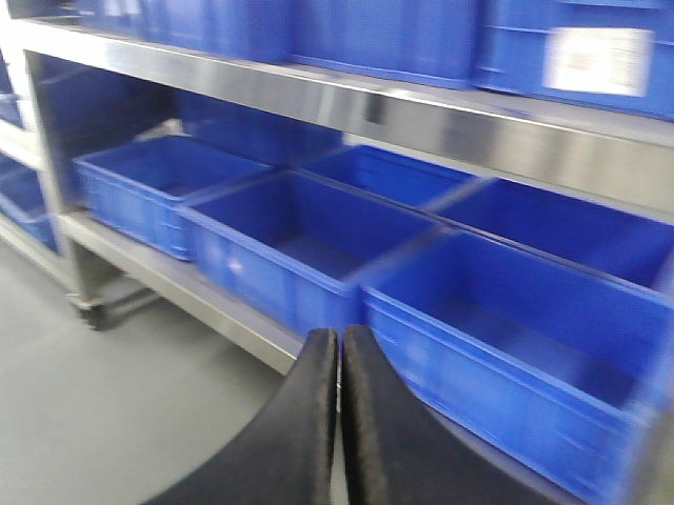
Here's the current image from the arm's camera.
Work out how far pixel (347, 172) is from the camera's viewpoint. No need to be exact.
It's 151 centimeters away.

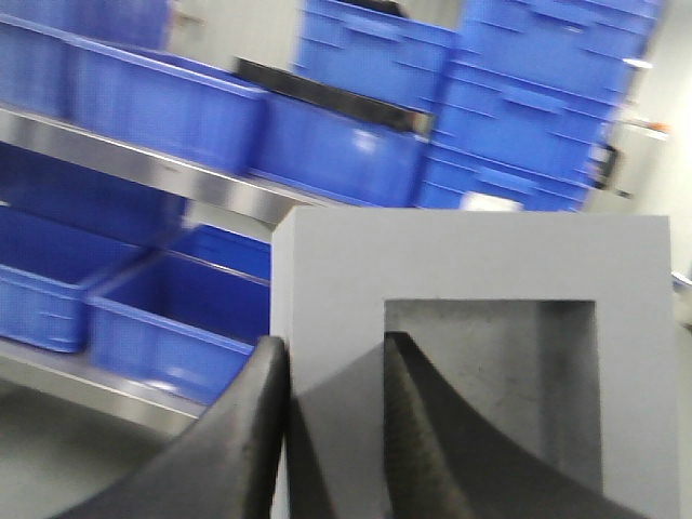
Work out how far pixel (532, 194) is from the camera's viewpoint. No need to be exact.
It's 104 centimeters away.

